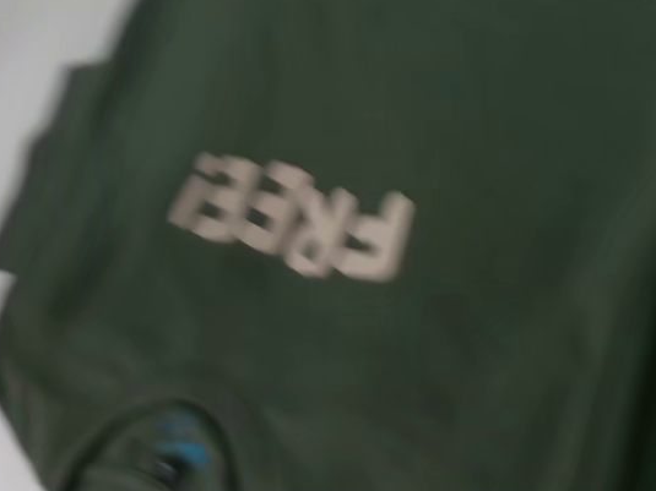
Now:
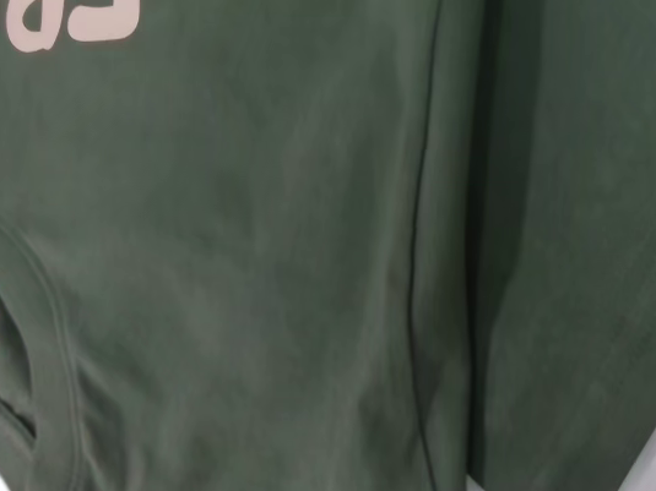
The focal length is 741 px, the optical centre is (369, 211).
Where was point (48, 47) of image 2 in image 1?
[320, 275]
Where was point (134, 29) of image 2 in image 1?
[390, 279]
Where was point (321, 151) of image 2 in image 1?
[521, 399]
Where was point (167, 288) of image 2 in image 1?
[373, 478]
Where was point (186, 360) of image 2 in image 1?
out of view
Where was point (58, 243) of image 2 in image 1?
[291, 421]
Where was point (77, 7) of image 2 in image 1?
[350, 253]
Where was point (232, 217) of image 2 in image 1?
[439, 433]
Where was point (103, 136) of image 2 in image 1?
[347, 348]
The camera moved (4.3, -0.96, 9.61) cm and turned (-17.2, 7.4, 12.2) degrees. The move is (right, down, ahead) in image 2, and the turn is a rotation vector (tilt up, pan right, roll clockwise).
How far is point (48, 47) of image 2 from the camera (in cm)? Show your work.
Match in image 1: (320, 275)
Lens distortion: small
Corrected for the turn = (320, 275) rotated by (17.2, -7.4, -12.2) degrees = (212, 70)
Parallax in x = 212 - 48 = 164 px
Pixels from centre = 212 - 369 = -157 px
Depth = (focal length * move right - pixels from centre * move ahead) / parallax = (741 * 4.3 - (-157) * 9.61) / 164 = (3186.3 - (-1508.77)) / 164 = 4695.07 / 164 = 28.6 cm
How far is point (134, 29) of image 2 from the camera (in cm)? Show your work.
Match in image 1: (390, 279)
Lens distortion: small
Corrected for the turn = (390, 279) rotated by (17.2, -7.4, -12.2) degrees = (284, 60)
Parallax in x = 284 - 134 = 150 px
Pixels from centre = 284 - 369 = -85 px
Depth = (focal length * move right - pixels from centre * move ahead) / parallax = (741 * 4.3 - (-85) * 9.61) / 150 = (3186.3 - (-816.85)) / 150 = 4003.15 / 150 = 26.7 cm
